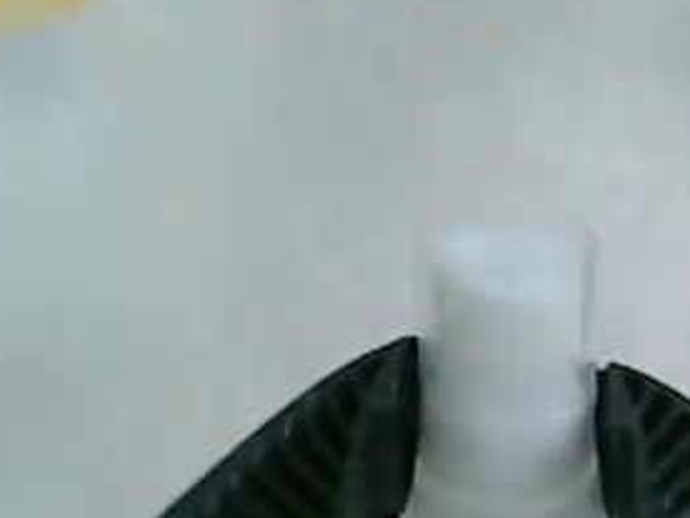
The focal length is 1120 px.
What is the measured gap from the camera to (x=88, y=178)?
272mm

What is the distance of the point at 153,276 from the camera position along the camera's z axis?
0.868 ft

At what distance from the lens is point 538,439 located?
0.135m

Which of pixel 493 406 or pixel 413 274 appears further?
pixel 413 274

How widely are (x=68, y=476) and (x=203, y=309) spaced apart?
4.6cm

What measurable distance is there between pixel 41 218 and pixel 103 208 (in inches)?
0.55

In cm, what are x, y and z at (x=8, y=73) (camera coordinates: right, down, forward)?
(-7.6, -4.3, 28.0)

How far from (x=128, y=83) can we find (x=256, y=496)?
180 millimetres

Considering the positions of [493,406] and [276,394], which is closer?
[493,406]

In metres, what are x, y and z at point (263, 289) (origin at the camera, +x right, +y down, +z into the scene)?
(-0.018, 0.007, 0.259)

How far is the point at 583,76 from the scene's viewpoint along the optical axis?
0.256 metres

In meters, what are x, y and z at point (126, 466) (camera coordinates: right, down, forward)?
(-0.047, 0.045, 0.258)

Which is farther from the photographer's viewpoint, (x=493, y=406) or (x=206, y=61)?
(x=206, y=61)

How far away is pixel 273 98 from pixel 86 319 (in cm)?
6.5

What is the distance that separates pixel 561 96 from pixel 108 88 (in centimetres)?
10.5

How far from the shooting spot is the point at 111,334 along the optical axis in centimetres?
26.4

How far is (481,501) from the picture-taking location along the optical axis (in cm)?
13.9

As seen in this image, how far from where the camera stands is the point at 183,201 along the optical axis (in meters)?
0.267

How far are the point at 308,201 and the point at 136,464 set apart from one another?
68 millimetres

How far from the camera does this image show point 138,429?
0.849 feet

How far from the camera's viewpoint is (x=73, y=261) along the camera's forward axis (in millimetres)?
269
